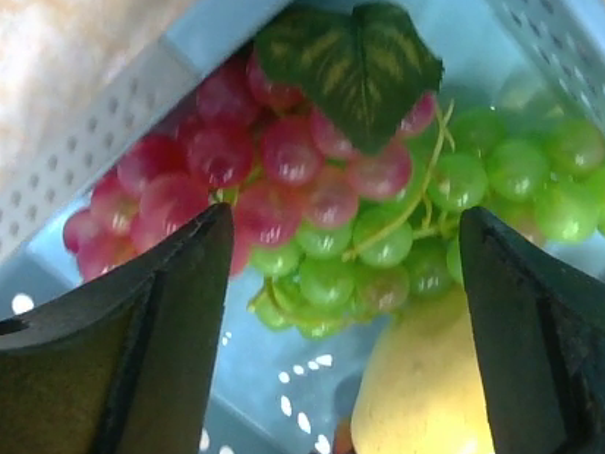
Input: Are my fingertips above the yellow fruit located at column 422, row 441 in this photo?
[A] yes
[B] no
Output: [A]
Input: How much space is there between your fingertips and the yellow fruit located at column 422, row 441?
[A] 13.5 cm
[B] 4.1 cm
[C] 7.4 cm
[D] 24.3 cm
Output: [C]
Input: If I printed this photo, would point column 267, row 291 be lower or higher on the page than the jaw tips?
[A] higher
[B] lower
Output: [B]
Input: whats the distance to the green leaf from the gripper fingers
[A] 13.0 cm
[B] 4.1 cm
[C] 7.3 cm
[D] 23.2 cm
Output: [B]
